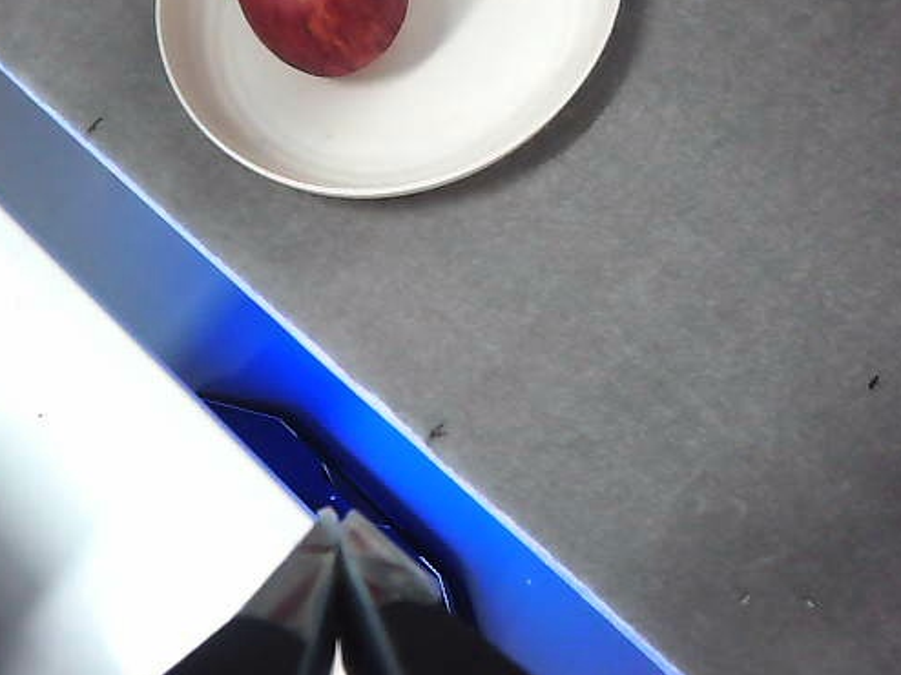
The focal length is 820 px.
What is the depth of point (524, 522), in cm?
32.1
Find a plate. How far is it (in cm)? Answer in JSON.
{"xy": [511, 22], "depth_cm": 36.1}
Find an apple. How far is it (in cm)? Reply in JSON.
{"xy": [323, 8], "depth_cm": 32.0}
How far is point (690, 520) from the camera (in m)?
0.310
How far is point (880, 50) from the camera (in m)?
0.332
